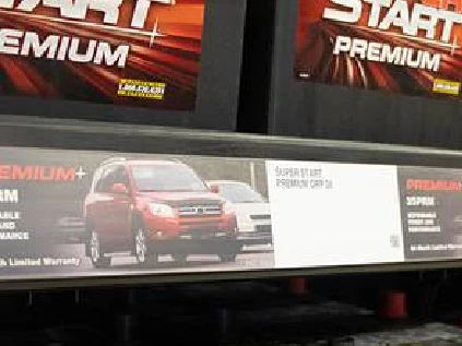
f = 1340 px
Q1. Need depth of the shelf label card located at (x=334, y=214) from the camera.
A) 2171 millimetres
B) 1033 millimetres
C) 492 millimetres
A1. B

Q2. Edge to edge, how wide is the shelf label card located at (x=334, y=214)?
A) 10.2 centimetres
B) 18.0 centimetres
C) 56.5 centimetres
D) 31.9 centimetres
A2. A

